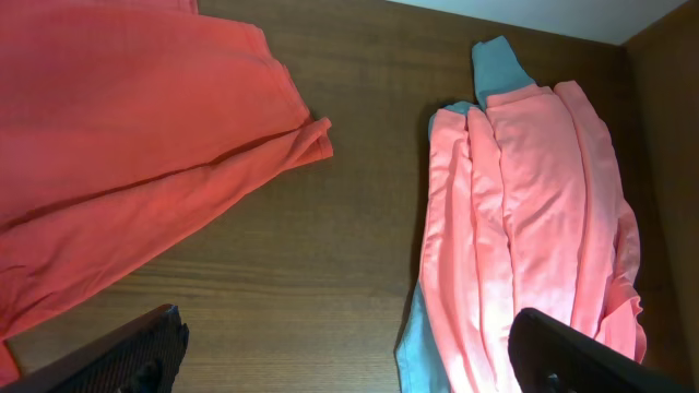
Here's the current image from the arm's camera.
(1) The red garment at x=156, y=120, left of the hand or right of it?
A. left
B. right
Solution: A
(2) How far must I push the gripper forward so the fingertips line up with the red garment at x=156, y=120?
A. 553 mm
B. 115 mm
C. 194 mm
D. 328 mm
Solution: D
